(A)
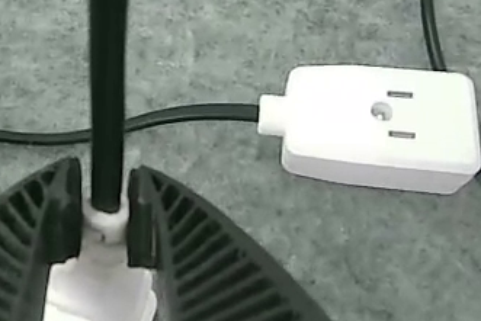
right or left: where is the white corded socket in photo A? right
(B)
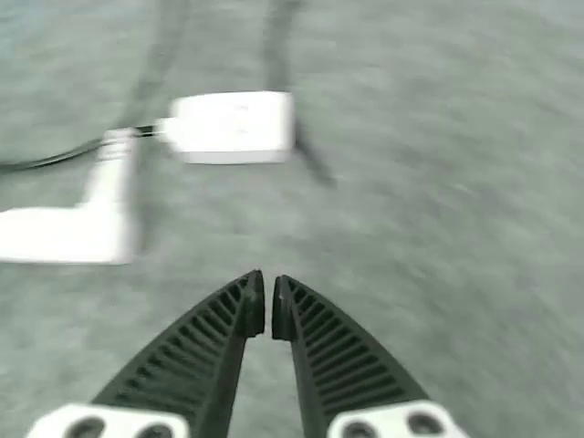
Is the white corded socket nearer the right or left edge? left
